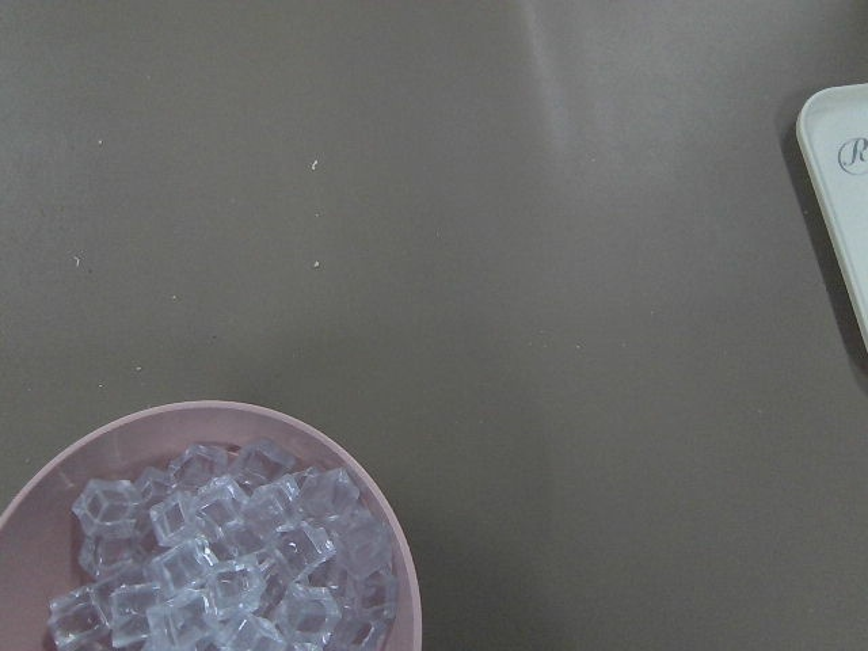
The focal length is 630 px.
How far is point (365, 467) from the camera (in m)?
0.380
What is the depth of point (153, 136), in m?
0.430
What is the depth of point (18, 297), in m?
0.399
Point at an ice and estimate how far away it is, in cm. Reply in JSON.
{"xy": [106, 505], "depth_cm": 31.6}
